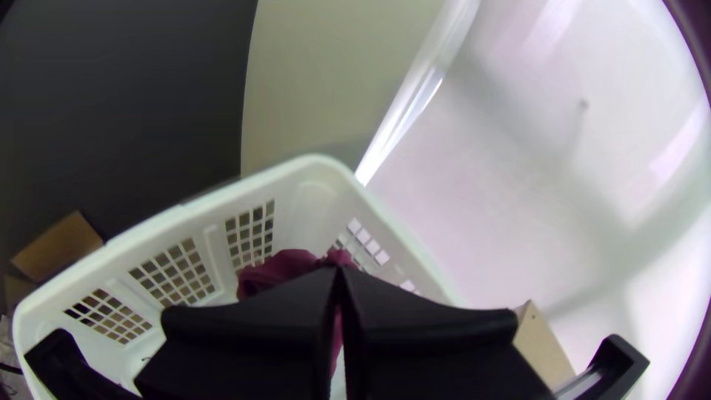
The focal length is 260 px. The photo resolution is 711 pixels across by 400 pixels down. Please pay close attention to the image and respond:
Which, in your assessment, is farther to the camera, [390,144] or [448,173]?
[390,144]

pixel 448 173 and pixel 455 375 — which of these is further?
pixel 448 173

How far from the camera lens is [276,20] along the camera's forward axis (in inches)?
21.84

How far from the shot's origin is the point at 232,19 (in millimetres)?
560

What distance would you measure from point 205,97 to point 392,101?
64.4cm

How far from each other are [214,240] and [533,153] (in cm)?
48.5

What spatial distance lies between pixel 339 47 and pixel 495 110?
337 millimetres

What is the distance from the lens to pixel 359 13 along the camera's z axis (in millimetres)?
391

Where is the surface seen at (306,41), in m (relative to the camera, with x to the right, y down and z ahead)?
(-0.076, -0.393, 0.523)

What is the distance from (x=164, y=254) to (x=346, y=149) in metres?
0.449

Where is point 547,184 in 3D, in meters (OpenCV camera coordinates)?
(0.327, -0.031, 0.298)

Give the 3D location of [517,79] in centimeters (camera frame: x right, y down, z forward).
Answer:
(26.0, -18.1, 26.8)

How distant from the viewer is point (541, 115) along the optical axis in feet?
0.868

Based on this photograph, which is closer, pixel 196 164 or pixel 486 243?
pixel 486 243

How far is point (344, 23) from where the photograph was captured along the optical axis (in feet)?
1.397

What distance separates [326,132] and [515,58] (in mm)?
461

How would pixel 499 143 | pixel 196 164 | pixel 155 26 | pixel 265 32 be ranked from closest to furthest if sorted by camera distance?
1. pixel 499 143
2. pixel 155 26
3. pixel 265 32
4. pixel 196 164

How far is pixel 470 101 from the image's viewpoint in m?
0.341

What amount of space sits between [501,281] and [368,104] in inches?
17.69

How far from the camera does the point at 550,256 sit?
32.7 cm

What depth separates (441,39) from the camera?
321 mm

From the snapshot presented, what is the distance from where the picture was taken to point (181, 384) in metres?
0.028

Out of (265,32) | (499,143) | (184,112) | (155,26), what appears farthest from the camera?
(184,112)
